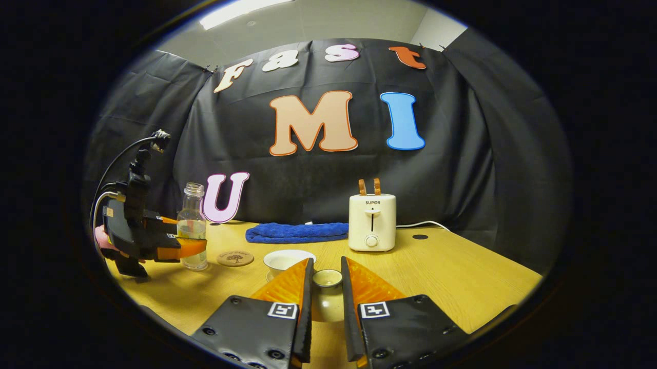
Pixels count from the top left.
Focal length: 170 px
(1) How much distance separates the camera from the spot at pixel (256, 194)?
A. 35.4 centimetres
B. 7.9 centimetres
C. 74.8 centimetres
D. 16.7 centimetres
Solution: C
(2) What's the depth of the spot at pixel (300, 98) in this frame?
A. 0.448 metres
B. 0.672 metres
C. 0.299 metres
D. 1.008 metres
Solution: B
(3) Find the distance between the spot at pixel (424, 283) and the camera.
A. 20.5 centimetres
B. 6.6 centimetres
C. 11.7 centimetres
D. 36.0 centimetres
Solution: A
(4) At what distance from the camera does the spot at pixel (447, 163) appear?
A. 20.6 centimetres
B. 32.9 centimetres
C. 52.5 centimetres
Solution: C
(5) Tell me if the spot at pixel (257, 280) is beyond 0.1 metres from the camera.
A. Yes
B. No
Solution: A
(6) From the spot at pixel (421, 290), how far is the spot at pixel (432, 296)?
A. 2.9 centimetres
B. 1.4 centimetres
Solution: A
